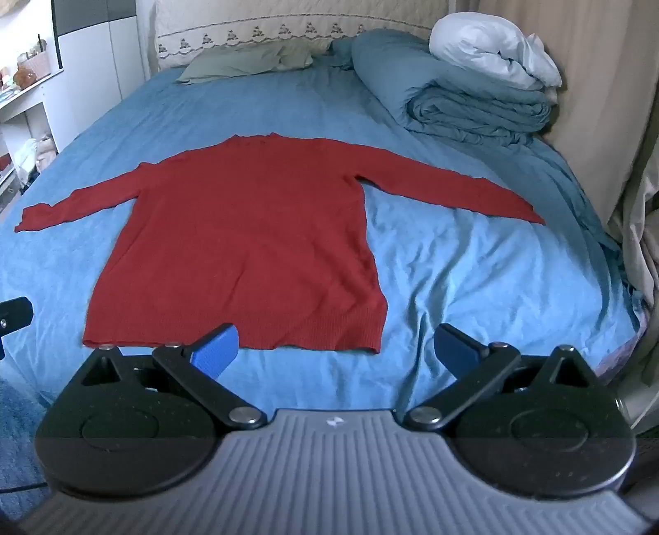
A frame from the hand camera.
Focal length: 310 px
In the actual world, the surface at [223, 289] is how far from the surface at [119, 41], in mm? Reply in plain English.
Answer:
Measured in 3D, the distance from the surface at [223, 289] to the surface at [119, 41] is 1851 millimetres.
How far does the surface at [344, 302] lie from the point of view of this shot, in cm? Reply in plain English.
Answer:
The surface at [344, 302] has a depth from the camera of 42.7 centimetres.
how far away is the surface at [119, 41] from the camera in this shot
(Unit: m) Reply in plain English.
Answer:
The camera sees the surface at [119, 41] at a depth of 1.117 metres.
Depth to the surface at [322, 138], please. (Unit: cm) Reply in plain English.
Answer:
The z-distance from the camera to the surface at [322, 138] is 81.7 centimetres.
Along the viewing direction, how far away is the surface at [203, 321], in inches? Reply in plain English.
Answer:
The distance between the lens and the surface at [203, 321] is 15.7 inches.
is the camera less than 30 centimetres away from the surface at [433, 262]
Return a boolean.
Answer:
False
